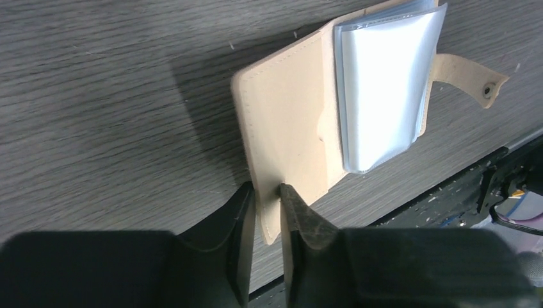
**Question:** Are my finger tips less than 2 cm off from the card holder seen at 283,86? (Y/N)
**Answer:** N

